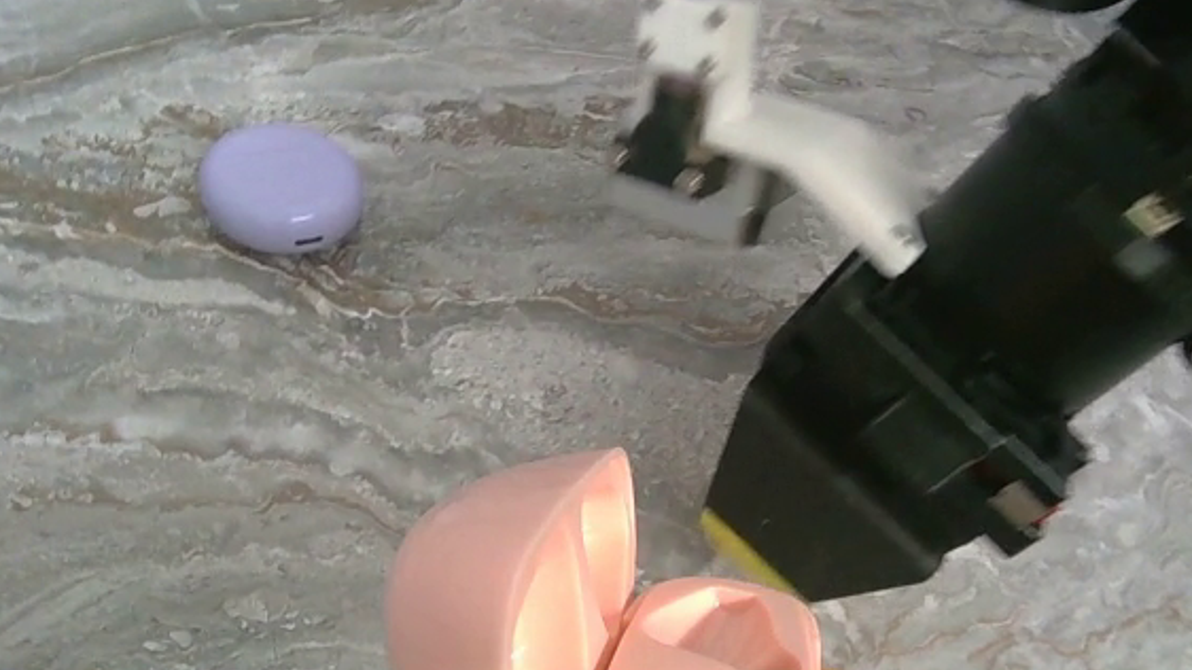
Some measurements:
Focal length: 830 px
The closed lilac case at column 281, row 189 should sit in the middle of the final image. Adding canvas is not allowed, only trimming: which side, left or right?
right

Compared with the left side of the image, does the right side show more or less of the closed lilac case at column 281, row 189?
less

